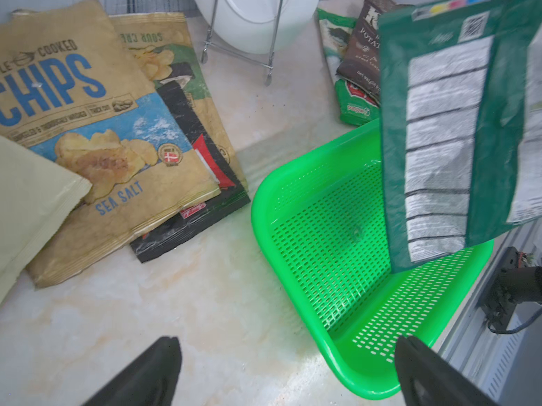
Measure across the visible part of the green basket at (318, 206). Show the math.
True span ≈ 27.0 cm
Edges: (281, 167), (439, 335)
Span in pixels = √((439 − 281)² + (335 − 167)²) = 231 px
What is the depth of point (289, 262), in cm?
34.0
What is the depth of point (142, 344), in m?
0.26
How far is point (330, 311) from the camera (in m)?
0.34
